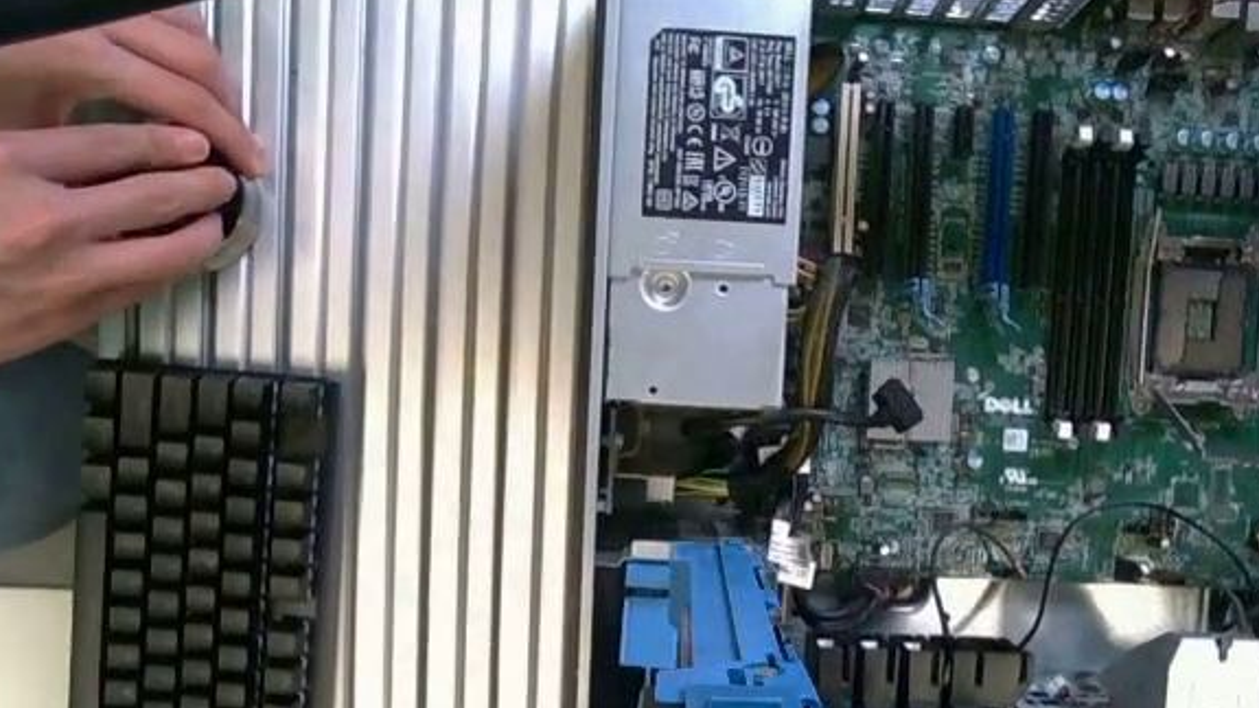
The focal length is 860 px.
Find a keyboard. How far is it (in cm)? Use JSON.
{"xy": [198, 564], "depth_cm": 43.6}
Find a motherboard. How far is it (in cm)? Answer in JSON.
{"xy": [1106, 297], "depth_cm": 45.2}
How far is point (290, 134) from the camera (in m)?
0.460
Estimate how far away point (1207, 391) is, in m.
0.452
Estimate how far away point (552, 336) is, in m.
0.466
